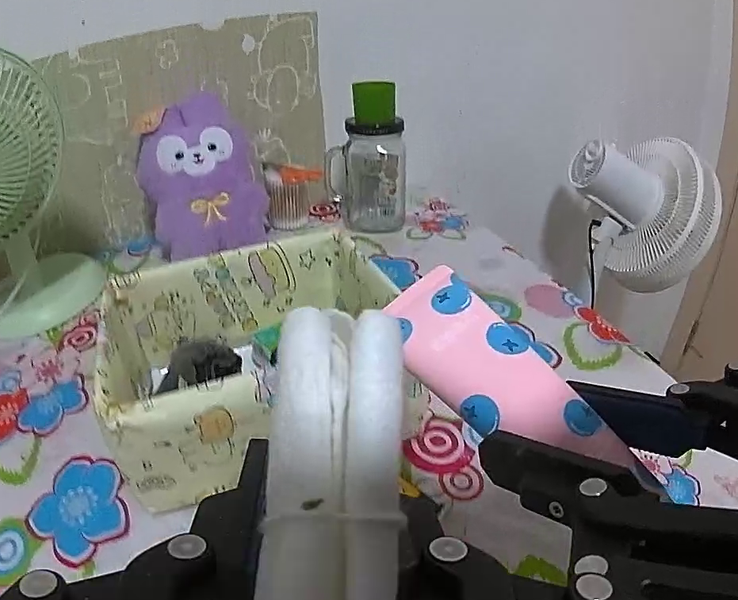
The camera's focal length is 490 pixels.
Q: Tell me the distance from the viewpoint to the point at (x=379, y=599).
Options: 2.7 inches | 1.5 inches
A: 2.7 inches
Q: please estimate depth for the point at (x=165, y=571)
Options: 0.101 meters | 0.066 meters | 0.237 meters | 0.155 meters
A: 0.066 meters
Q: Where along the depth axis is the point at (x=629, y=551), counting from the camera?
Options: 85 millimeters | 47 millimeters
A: 85 millimeters
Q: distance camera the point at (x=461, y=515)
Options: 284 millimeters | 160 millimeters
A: 284 millimeters
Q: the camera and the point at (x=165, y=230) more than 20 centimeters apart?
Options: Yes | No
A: Yes
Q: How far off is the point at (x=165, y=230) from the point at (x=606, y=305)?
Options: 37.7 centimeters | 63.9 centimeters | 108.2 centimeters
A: 108.2 centimeters
